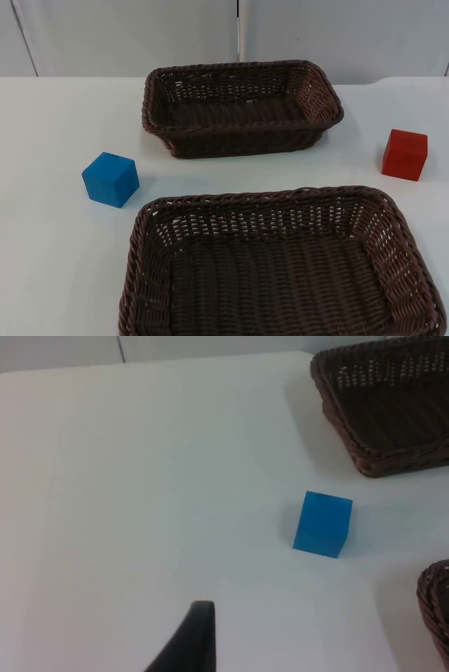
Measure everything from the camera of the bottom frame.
<question>When you look at this picture and think about how far things are from the camera, which would you say is nearer, the surface at (326, 417) or the blue cube located at (323, 524)? Tell me briefly.</question>
<answer>Closer: the blue cube located at (323, 524)</answer>
<question>Depth to the surface at (306, 574), please. Tell me briefly.</question>
<answer>Approximately 46.4 cm.</answer>
<question>Tell me if the surface at (279, 570) is beyond 100 cm from the camera.</question>
<answer>No.</answer>
<question>At what distance from the camera does the surface at (130, 534) appear? Tell me briefly.</question>
<answer>Estimated at 49.5 cm.</answer>
<question>Which of the surface at (330, 563) and the surface at (410, 435) is at the greater distance from the camera? Answer in a sentence.</question>
<answer>I'd go with the surface at (410, 435).</answer>
<question>what is distance of the surface at (48, 655) to the camera
Answer in a sentence.</question>
<answer>The depth is 42.2 cm.</answer>
